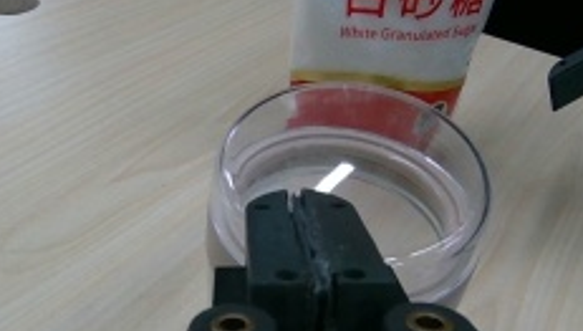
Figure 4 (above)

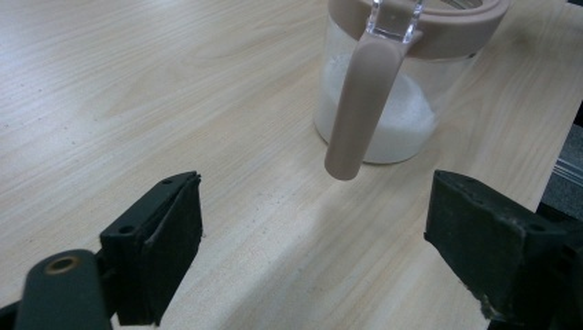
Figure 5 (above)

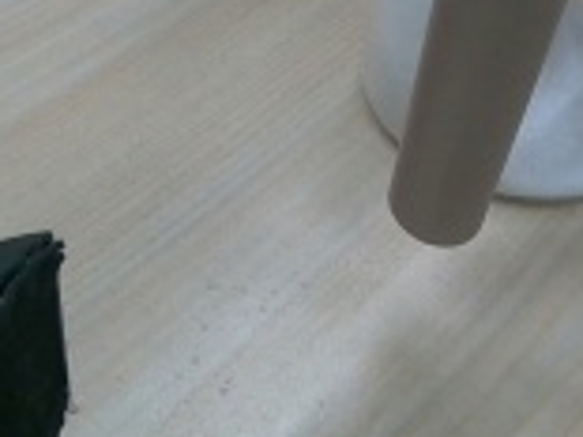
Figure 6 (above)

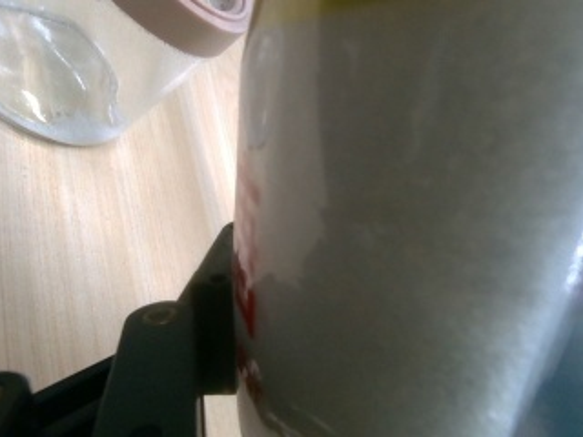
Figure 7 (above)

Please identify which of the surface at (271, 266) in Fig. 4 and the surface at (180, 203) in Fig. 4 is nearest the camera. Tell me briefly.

The closer one is the surface at (271, 266) in Fig. 4.

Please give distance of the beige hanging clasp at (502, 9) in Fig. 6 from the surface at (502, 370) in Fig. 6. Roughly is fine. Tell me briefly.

That's roughly 7 centimetres.

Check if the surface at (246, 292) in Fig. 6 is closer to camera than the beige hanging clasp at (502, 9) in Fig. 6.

no

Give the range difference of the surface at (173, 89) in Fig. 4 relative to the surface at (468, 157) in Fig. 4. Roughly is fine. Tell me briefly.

The surface at (173, 89) in Fig. 4 is 22 centimetres farther back.

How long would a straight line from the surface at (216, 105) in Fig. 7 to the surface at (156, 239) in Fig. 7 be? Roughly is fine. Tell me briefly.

Best guess: 12 centimetres.

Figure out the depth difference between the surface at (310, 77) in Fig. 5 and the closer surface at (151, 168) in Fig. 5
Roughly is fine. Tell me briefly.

7 centimetres farther.

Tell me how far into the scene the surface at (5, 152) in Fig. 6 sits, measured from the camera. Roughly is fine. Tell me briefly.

Close to 18 centimetres.

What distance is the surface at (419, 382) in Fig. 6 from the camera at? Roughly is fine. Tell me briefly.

Around 15 centimetres.

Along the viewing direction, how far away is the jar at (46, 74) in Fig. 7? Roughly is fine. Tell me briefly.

Roughly 15 centimetres.

